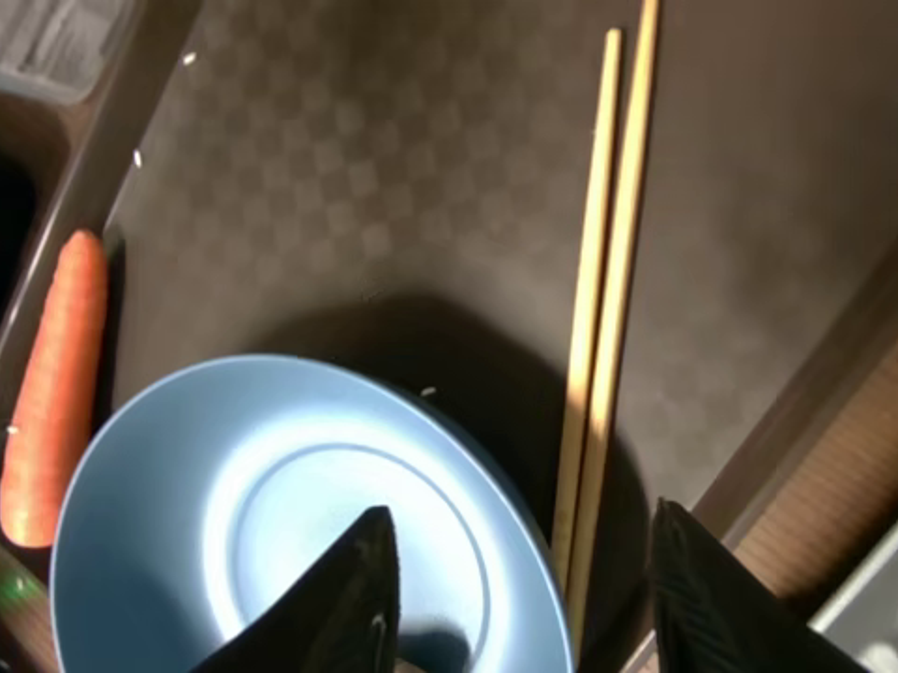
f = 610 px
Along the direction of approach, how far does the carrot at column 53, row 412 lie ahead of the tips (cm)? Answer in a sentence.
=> Measured along the approach axis, the fingertips are short of the carrot at column 53, row 412 by 14.7 cm.
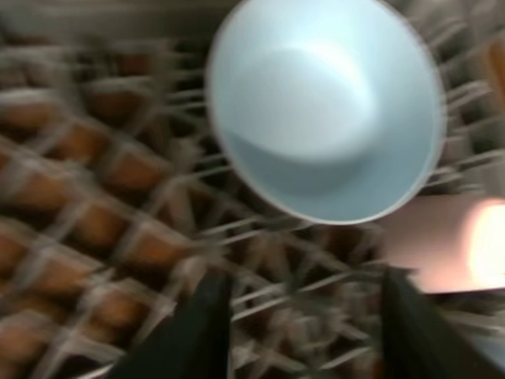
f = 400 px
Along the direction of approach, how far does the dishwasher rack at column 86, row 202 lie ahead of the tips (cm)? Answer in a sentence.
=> Measured along the approach axis, the fingertips are short of the dishwasher rack at column 86, row 202 by 14.1 cm.
